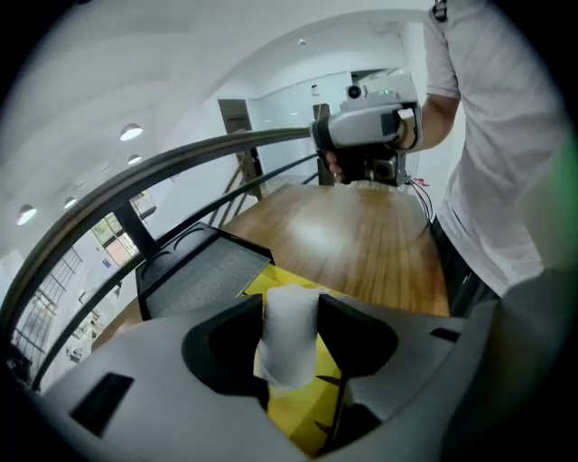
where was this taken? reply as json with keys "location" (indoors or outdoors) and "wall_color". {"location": "indoors", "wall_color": "white"}
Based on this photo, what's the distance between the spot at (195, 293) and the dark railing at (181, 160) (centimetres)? around 39.5 cm
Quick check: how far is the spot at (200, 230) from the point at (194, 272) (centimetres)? around 11.7 cm
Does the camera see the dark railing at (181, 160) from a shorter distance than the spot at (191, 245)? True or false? false
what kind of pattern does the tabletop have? it has a brown wood grain pattern with a glossy shine.
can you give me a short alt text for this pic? gripper holding a small white object indoors
